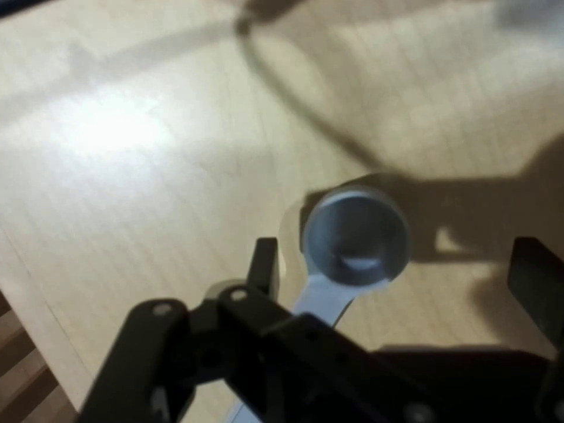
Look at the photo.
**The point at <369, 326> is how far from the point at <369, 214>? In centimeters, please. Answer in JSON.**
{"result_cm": 5.7}

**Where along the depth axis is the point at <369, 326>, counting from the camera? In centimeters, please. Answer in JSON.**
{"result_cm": 19.3}

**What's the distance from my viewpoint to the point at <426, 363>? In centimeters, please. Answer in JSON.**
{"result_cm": 9.0}

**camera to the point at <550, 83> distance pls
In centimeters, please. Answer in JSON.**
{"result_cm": 15.3}

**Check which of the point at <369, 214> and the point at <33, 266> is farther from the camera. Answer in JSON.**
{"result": "point at <33, 266>"}

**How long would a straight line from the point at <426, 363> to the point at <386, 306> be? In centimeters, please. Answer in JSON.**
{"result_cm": 10.1}

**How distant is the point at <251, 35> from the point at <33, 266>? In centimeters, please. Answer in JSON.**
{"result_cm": 14.1}

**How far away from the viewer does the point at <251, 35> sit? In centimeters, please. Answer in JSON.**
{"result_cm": 16.2}

